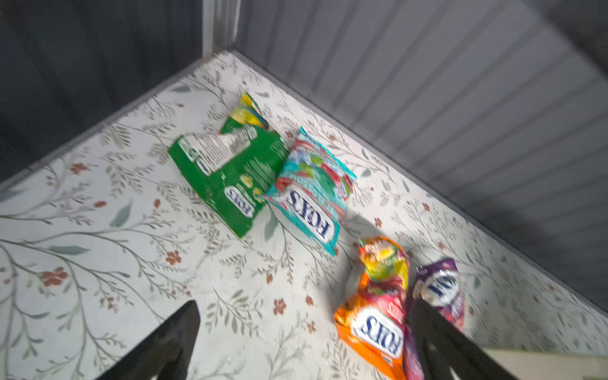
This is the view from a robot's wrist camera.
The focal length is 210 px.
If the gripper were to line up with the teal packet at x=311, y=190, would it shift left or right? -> Should be right.
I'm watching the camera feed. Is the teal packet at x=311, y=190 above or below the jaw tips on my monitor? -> The teal packet at x=311, y=190 appears above the jaw tips in the picture.
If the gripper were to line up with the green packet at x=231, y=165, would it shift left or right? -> Should be left.
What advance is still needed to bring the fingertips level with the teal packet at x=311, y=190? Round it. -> Still 19 cm.
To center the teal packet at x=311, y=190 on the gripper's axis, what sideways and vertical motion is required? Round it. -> Shift 1 cm right and 4 cm down.
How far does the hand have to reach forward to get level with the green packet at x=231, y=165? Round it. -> Looks like 19 cm.
